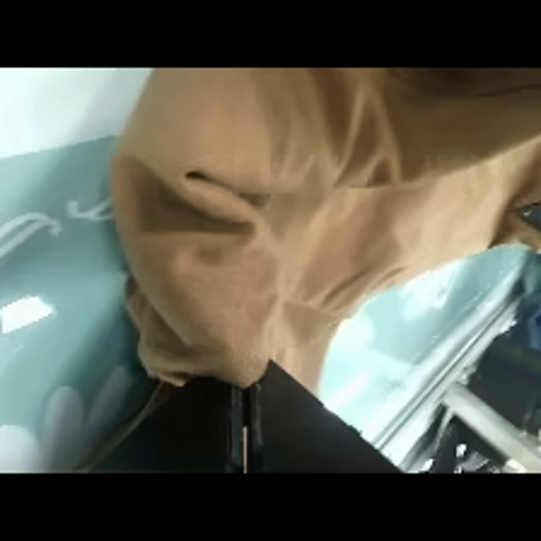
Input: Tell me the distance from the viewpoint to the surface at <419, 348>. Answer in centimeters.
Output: 48.9 centimeters
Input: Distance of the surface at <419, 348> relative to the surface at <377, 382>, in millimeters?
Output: 74 millimeters
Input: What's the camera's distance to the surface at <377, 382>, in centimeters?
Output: 43.5 centimeters
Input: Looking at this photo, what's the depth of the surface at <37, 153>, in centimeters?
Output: 14.0 centimeters
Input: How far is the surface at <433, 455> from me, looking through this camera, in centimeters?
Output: 68.0 centimeters
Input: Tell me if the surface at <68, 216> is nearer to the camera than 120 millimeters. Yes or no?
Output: no
